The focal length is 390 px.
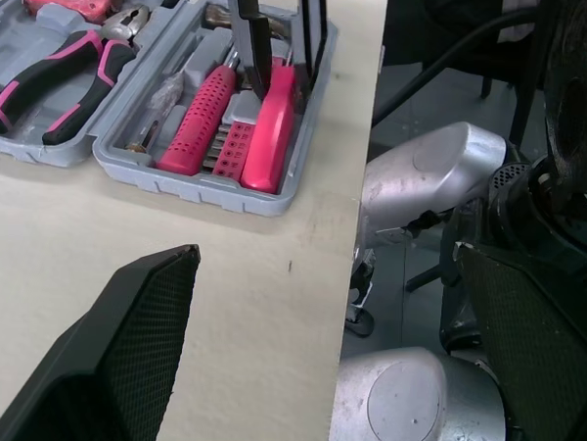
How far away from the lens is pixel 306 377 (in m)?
0.179

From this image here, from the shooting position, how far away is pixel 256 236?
0.218m

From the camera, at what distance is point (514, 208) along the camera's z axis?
23.9cm

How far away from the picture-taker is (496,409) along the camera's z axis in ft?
0.746

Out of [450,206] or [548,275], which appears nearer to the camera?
[548,275]

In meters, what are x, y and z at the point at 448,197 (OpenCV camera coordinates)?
(0.146, -0.022, 0.360)

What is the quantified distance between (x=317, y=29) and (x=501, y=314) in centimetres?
19.5

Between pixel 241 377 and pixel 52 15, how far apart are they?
11.70 inches

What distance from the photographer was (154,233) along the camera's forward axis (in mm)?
212

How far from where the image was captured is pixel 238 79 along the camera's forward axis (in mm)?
278

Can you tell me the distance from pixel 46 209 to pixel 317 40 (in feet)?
0.601

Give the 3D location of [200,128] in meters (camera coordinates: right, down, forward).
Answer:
(-0.058, -0.057, 0.238)

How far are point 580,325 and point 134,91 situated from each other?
0.846ft

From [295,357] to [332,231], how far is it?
7.6 cm

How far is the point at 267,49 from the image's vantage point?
0.771 ft

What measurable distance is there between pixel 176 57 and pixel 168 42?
1.4 cm

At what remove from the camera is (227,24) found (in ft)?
1.031

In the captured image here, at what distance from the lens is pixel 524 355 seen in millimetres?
73

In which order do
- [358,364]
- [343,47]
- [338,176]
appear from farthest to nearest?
[343,47]
[358,364]
[338,176]

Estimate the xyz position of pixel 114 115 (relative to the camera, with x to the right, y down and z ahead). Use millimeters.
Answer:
(-108, -64, 232)

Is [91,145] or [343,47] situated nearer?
[91,145]

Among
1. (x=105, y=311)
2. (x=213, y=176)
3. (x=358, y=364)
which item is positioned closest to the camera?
(x=105, y=311)
